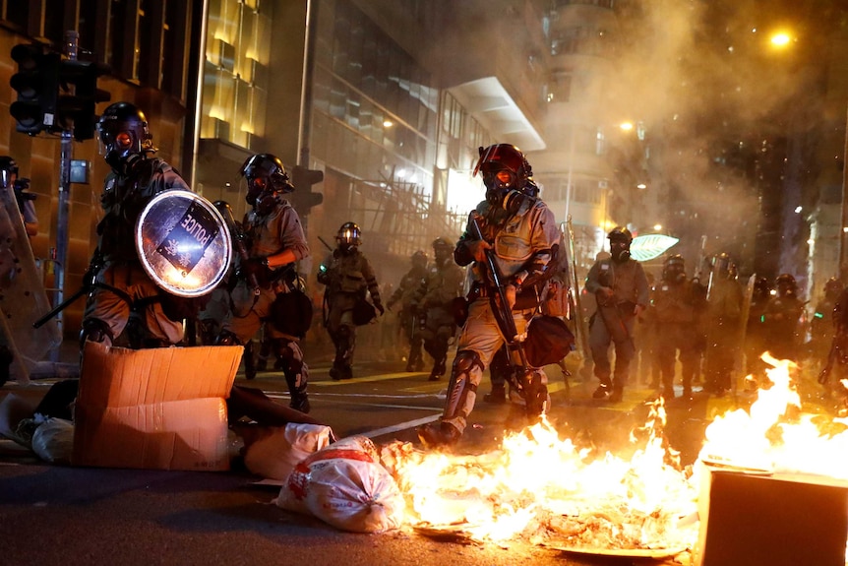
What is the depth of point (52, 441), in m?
4.645
